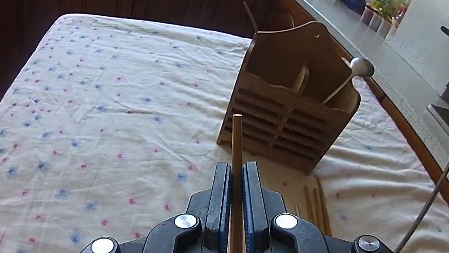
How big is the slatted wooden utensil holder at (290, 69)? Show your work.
Actual span: about 18.5 cm
Edge pixels: (274, 159), (321, 23)
Apparent span = sqrt((321 - 274)^2 + (159 - 23)^2) = 144 px
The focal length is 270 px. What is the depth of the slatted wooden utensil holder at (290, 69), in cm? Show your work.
Distance = focal length * actual span / apparent span = 270 * 18.5 / 144 = 34.7 cm
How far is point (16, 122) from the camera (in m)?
0.26
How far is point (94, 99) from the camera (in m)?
0.34
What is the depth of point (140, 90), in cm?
38.9
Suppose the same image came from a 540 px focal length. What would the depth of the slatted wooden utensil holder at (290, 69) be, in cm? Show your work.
Distance = focal length * actual span / apparent span = 540 * 18.5 / 144 = 69.4 cm
